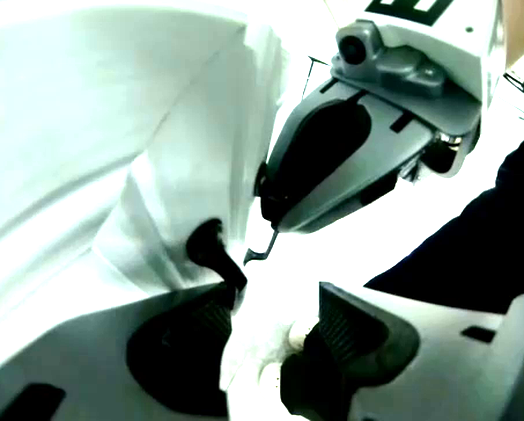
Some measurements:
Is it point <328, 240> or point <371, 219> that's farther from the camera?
Point <371, 219>.
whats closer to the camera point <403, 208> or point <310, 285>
Point <310, 285>.
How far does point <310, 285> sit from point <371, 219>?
About 25.6 inches.
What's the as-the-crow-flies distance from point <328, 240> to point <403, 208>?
About 34.1 inches.
